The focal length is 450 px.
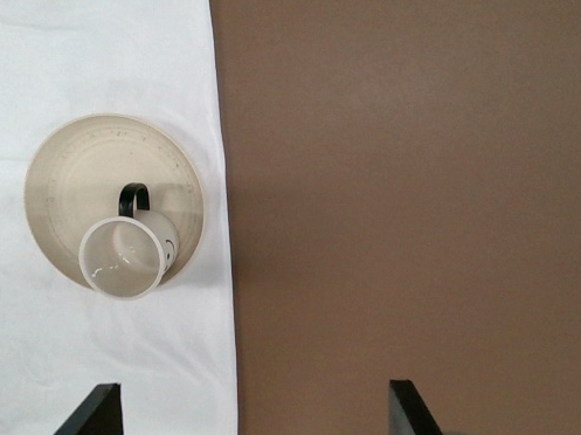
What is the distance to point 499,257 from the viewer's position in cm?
58.0

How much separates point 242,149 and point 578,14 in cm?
42.2

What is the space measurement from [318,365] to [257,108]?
1.149 ft

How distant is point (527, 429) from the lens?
0.624 meters

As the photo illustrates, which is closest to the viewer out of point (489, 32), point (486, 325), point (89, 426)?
point (89, 426)

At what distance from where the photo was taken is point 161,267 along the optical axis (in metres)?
0.492

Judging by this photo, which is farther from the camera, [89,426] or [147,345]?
[147,345]

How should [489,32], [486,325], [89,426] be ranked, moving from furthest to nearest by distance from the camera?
[486,325], [489,32], [89,426]

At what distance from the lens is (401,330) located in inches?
23.71

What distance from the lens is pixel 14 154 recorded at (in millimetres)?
569

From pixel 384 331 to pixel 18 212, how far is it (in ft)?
1.659

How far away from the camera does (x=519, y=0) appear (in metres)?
0.525

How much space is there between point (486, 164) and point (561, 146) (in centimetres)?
9.2

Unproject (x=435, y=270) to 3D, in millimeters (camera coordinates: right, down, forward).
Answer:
(188, 69, 586)

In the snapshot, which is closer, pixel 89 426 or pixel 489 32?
pixel 89 426

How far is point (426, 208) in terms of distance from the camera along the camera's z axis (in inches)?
22.50

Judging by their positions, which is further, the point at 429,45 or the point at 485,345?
the point at 485,345

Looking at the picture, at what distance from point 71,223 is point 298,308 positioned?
0.315 m

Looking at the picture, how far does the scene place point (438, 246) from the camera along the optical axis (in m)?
0.580

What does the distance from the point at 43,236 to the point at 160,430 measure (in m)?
0.312

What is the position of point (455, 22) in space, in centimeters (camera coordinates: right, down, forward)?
(19.3, -22.8, 53.1)

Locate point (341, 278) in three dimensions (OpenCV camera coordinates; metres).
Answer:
(0.067, 0.080, 0.592)

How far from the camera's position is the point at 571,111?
54.5 centimetres
